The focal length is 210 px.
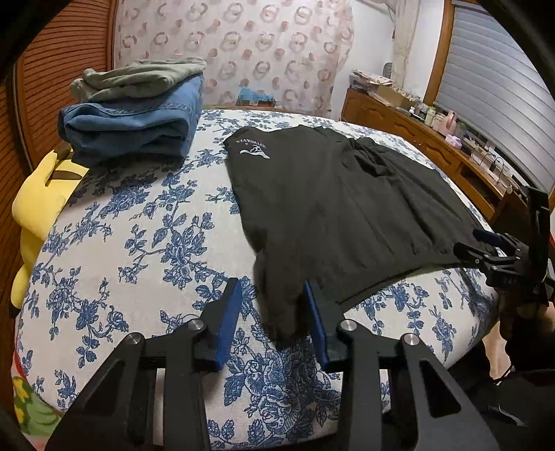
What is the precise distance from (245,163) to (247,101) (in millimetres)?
1814

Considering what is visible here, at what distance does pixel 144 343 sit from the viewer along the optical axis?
2.49 inches

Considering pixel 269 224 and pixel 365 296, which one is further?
pixel 269 224

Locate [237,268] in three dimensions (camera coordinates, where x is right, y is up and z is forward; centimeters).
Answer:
(-2.3, -2.2, 13.7)

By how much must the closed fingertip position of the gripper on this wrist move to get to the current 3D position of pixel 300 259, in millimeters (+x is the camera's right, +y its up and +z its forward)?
(19, 18, 8)

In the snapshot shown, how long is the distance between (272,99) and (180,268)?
1993 millimetres

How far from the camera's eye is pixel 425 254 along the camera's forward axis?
167 mm

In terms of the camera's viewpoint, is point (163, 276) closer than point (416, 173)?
Yes

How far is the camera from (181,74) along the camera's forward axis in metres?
0.172

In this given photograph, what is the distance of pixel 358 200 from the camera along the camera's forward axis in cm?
20.4

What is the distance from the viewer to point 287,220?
162 mm

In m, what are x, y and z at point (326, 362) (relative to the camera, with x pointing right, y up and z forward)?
(0.018, -0.043, 0.061)

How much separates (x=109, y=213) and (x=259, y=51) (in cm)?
205.4

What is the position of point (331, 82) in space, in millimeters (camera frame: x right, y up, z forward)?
(593, 1507, 1692)

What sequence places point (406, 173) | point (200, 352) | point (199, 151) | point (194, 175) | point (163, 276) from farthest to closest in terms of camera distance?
1. point (406, 173)
2. point (199, 151)
3. point (194, 175)
4. point (163, 276)
5. point (200, 352)

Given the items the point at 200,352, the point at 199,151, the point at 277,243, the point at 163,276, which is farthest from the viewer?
the point at 199,151

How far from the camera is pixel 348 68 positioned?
1.608m

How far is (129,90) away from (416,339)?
0.284 metres

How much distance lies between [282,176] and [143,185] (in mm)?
139

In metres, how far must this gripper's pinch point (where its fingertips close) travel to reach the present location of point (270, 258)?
0.020

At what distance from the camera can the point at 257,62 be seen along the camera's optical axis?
1.493 meters

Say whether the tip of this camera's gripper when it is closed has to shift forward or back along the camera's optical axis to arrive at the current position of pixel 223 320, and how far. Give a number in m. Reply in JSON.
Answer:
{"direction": "back", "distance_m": 0.049}

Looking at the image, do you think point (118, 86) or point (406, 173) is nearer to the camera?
point (118, 86)

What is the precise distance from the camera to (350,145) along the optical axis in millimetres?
275

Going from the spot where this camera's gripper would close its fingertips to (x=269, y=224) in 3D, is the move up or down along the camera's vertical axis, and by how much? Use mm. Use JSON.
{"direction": "up", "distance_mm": 42}

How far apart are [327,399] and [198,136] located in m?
0.314

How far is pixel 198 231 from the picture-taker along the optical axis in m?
0.152
